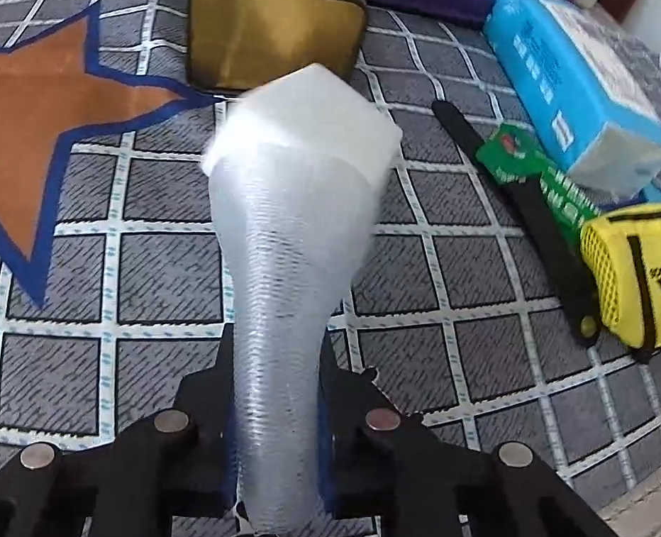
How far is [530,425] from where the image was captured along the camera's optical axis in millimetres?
160

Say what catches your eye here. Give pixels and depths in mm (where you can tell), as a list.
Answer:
- white mesh bag (281, 295)
- black strap (515, 196): 204 mm
- white sponge block (316, 118)
- dark gold-faced box (274, 18): 164 mm

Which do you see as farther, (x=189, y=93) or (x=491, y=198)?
(x=491, y=198)

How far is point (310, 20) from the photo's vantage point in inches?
6.57

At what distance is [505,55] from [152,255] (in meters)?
0.279

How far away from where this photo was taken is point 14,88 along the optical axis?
0.535ft

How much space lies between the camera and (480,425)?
0.155m

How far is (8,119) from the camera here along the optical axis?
0.507 feet

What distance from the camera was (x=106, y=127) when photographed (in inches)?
6.62

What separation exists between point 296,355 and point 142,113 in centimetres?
14.5

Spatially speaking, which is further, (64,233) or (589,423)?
(589,423)

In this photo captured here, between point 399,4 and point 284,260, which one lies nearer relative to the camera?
point 284,260

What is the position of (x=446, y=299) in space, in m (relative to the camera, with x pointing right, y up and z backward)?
(0.048, -0.013, -0.176)

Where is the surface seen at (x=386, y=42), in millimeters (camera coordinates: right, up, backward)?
(40, 146, -256)

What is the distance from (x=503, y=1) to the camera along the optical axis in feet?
0.867

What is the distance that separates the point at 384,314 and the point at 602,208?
0.180 meters

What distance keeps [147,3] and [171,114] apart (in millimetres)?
102

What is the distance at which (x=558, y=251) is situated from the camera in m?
0.199
